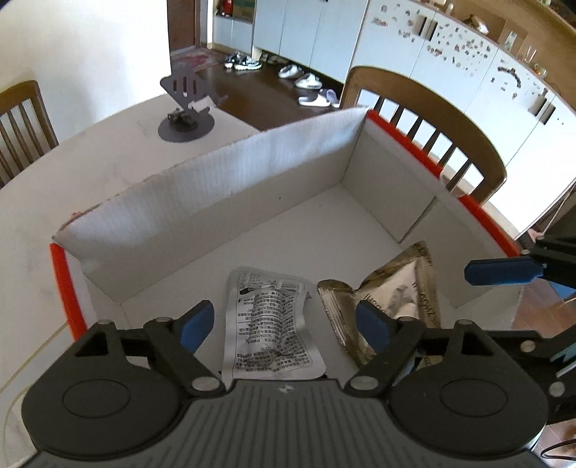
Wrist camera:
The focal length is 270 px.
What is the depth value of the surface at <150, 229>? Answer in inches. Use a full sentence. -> The surface at <150, 229> has a depth from the camera of 6.7 in.
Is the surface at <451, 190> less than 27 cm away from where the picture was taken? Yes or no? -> yes
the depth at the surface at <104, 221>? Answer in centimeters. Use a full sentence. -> The surface at <104, 221> appears at a camera distance of 13.6 cm.
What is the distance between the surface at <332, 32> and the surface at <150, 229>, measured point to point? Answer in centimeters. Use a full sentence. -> Between the surface at <332, 32> and the surface at <150, 229>, the distance is 197.1 cm.
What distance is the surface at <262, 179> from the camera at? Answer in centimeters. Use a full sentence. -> Along the camera's viewing axis, the surface at <262, 179> is 21.4 cm out.
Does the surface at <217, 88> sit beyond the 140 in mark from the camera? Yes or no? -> no
